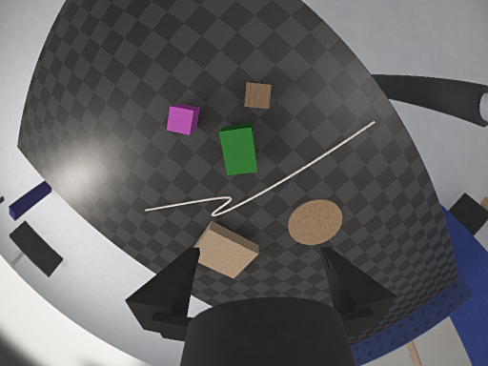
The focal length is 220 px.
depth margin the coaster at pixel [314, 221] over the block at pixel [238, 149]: 8.0 cm.
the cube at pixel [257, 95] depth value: 25.9 cm.
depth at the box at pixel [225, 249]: 38.3 cm.
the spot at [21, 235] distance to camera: 127.8 cm.
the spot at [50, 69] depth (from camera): 26.4 cm.
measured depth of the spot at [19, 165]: 112.0 cm.
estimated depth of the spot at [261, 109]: 29.7 cm.
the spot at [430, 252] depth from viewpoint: 40.8 cm.
